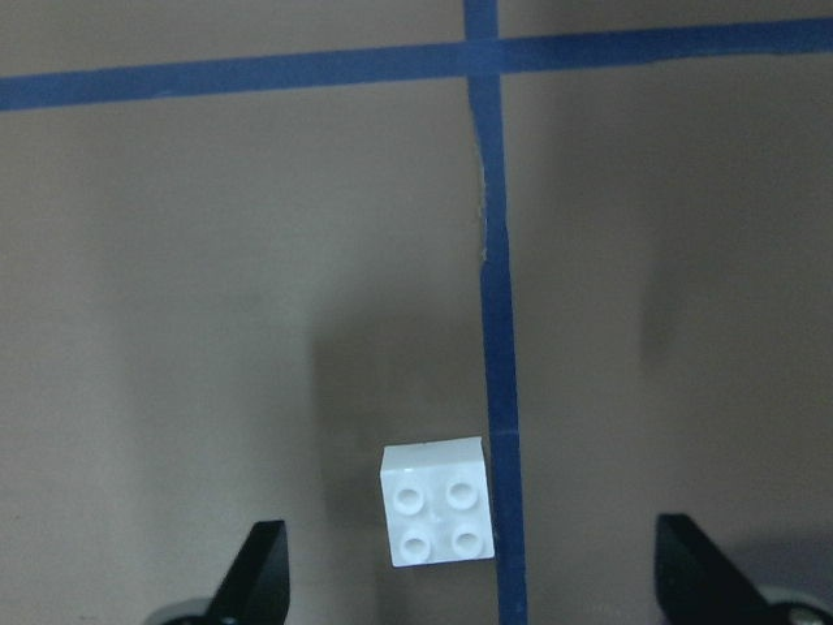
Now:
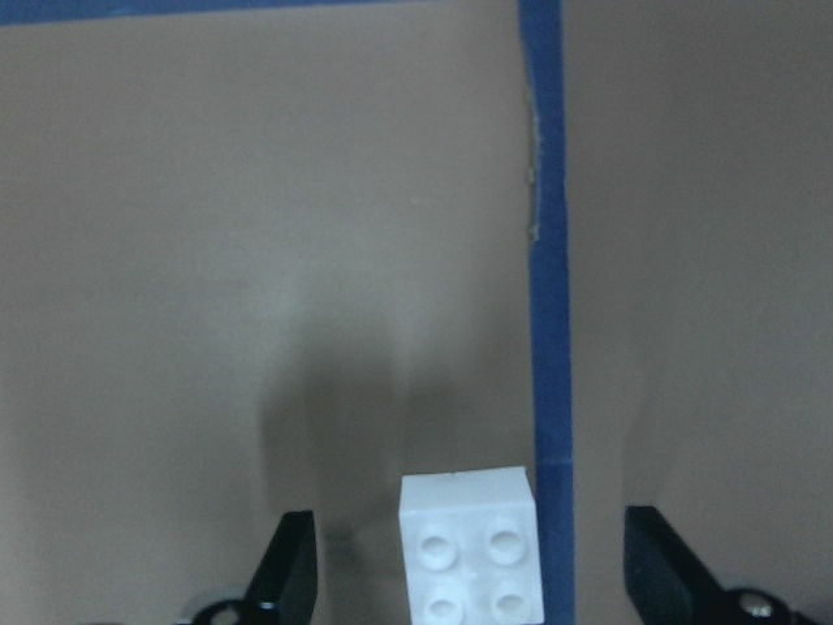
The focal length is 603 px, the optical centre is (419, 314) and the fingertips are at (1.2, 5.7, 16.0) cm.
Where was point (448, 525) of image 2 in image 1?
[418, 481]
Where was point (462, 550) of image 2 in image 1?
[429, 499]
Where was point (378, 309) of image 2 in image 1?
[363, 314]
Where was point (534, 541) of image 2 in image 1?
[484, 491]
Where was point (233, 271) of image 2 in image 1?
[250, 289]
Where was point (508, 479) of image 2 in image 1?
[466, 446]
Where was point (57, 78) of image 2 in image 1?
[116, 142]
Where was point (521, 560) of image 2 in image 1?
[474, 506]
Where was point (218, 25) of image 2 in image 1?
[238, 102]
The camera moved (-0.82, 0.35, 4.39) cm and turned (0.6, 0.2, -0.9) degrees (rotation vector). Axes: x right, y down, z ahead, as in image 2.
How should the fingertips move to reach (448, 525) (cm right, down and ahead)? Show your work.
Same point in image 1: (418, 481)
Lens distortion: small
Without the rotation = (418, 481) rotated by (-0.6, -0.2, 0.9) degrees = (413, 488)
Shift in y = 488 - 525 = -37 px
Pixels from centre = 488 - 314 = 174 px
Depth = (focal length × move down - pixels from centre × move ahead) / shift = (603 × 0.35 - 174 × 4.39) / (-37) = (211.05 - 763.86) / (-37) = -552.81 / (-37) = 14.9 cm
Right of the camera = (x - centre x) × depth / focal length = (448 - 419) × 14.9 / 603 = 0.7 cm
Down from the camera = (y - centre y) × depth / focal length = (525 - 314) × 14.9 / 603 = 5.2 cm
From the fingertips = (right, down, depth) - fingertips = (0.7, 5.2, 14.9) - (1.2, 5.7, 16.0) = (-0.5, -0.5, -1.1) cm
Between the fingers? yes
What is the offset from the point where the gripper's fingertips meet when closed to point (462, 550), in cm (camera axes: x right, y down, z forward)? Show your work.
Same point in image 1: (429, 499)
Lens distortion: small
Without the rotation = (429, 499) rotated by (-0.6, -0.2, 0.9) degrees = (424, 506)
Shift in y = 506 - 550 = -44 px
Pixels from centre = 506 - 314 = 192 px
Depth = (focal length × move down - pixels from centre × move ahead) / shift = (603 × 0.35 - 192 × 4.39) / (-44) = (211.05 - 842.88) / (-44) = -631.83 / (-44) = 14.4 cm
Right of the camera = (x - centre x) × depth / focal length = (462 - 419) × 14.4 / 603 = 1.0 cm
Down from the camera = (y - centre y) × depth / focal length = (550 - 314) × 14.4 / 603 = 5.6 cm
From the fingertips = (right, down, depth) - fingertips = (1.0, 5.6, 14.4) - (1.2, 5.7, 16.0) = (-0.2, -0.1, -1.6) cm
Between the fingers? yes
